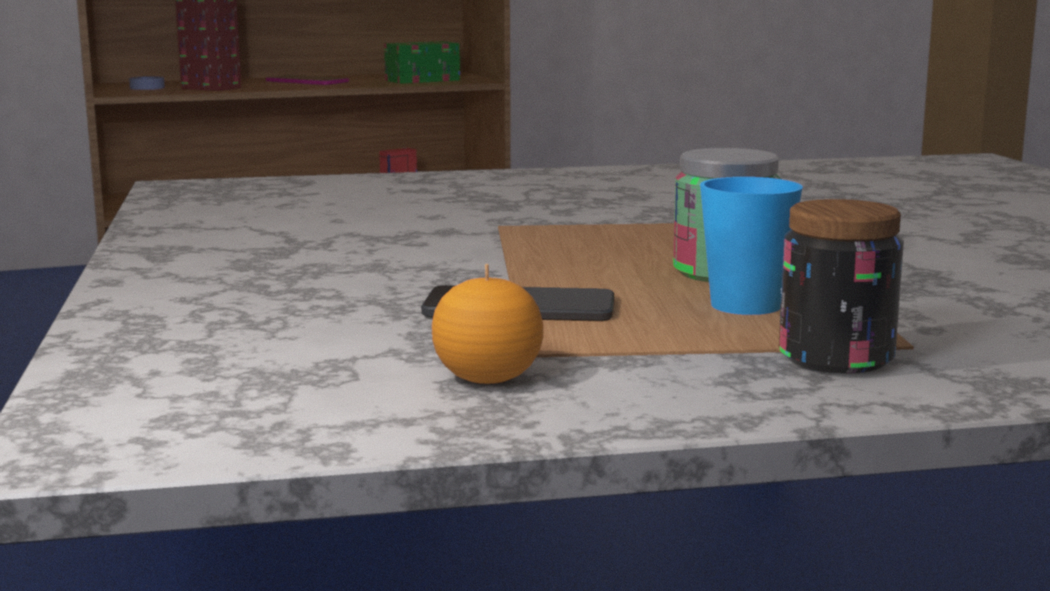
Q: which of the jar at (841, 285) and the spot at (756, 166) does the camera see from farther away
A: spot at (756, 166)
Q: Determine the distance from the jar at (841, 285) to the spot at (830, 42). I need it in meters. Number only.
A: 4.05
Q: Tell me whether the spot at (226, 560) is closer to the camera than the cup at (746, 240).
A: no
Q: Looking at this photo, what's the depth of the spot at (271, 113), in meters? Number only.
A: 2.69
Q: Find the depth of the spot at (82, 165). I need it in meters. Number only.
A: 3.93
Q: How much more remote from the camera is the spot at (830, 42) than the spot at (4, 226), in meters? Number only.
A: 0.77
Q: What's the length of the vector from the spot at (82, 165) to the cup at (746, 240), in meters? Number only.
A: 3.35
